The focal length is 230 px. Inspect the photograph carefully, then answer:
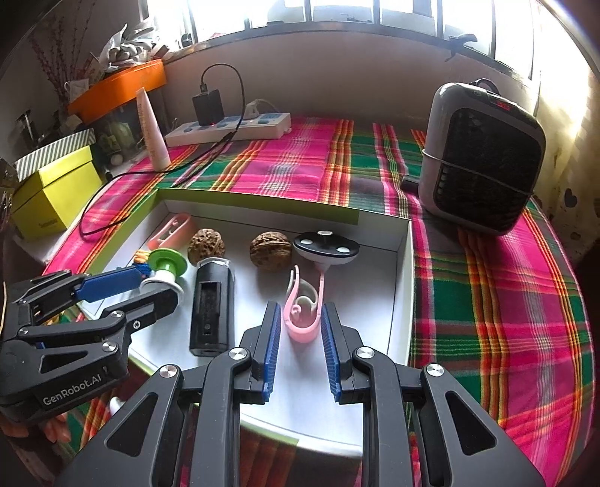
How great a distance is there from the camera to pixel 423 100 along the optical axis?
353 millimetres

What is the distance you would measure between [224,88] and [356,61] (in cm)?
30.3

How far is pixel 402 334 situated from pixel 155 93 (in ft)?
2.19

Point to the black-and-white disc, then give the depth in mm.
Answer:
(325, 245), 154 mm

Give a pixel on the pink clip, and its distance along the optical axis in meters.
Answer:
(302, 318), 0.134 meters

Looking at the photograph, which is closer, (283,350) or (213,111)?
(283,350)

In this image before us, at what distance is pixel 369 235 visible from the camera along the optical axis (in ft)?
0.55

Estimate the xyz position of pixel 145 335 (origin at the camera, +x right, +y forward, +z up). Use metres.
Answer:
(-0.116, 0.139, -0.064)

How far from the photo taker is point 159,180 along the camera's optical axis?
293mm

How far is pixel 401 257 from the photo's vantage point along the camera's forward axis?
156 millimetres

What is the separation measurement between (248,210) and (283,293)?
0.08m

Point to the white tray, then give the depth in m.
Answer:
(403, 285), 0.133 m

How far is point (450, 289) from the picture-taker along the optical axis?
0.15 meters

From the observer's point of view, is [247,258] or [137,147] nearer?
[247,258]

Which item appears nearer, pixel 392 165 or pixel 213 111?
pixel 392 165

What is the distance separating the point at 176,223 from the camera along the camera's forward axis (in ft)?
0.63

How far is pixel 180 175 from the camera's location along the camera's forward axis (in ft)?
0.96

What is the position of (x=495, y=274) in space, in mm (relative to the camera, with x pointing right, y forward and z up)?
(177, 149, -20)

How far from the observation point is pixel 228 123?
36.0 cm

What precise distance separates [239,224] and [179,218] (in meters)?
0.06
